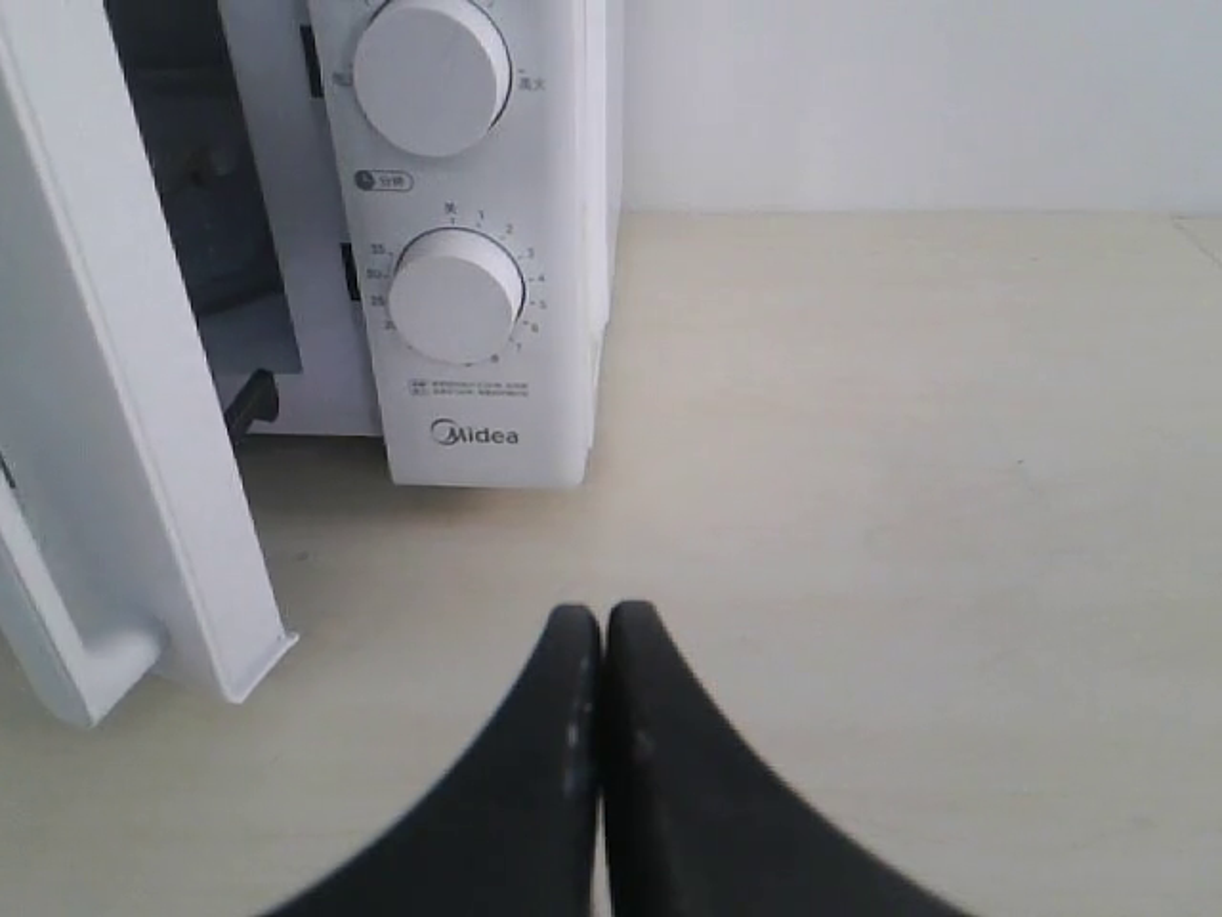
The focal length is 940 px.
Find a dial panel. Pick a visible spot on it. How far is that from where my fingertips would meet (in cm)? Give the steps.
Where the fingertips would meet: pixel (603, 669), depth ~ 12.0 cm
Dial panel: pixel (457, 297), depth ~ 32.3 cm
Forward = object depth - fingertip depth = 32.3 - 12.0 = 20.3 cm
Right of the fingertips ~ -5.1 cm
Down from the fingertips ~ -7.4 cm
Total distance = sqrt(forward**2 + right**2 + down**2) = sqrt(20.3**2 + (-5.1)**2 + (-7.4)**2) = 22.2 cm
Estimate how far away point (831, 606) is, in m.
0.36
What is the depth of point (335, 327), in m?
0.39
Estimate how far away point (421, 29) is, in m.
0.27
